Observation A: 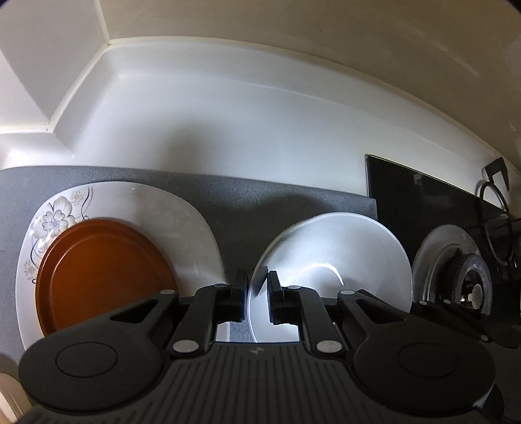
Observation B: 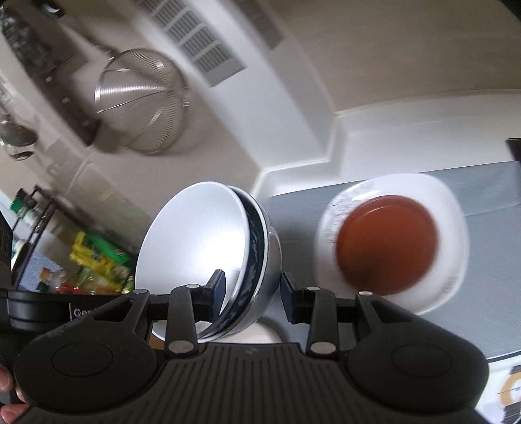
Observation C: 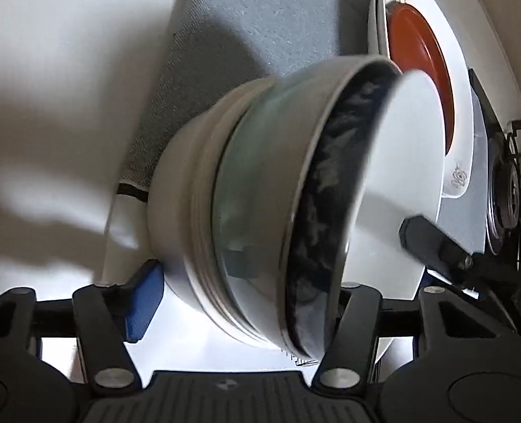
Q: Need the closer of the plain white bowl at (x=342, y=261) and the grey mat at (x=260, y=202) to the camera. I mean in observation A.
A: The plain white bowl.
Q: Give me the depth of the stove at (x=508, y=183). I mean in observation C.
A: 55.3 centimeters.
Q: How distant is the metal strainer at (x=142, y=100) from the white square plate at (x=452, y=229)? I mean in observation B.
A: 43.3 centimeters.
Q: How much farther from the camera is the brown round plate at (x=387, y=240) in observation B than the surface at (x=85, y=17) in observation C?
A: 15.6 centimeters.
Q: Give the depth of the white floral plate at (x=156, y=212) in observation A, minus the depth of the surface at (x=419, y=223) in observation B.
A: -8.5 centimeters.
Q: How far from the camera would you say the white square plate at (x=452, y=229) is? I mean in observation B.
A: 22.2 centimeters.
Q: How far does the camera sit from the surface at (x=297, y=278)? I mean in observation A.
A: 18.2 centimeters.
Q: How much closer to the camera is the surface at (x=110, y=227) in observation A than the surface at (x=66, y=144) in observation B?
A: 5.6 centimeters.
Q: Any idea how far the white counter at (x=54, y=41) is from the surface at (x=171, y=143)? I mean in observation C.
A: 6.9 centimeters.
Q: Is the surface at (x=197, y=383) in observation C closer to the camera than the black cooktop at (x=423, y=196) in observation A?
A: Yes.
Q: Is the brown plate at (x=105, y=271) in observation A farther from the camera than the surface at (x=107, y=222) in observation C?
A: Yes.
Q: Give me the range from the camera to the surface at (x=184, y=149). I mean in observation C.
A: 14.1 centimeters.
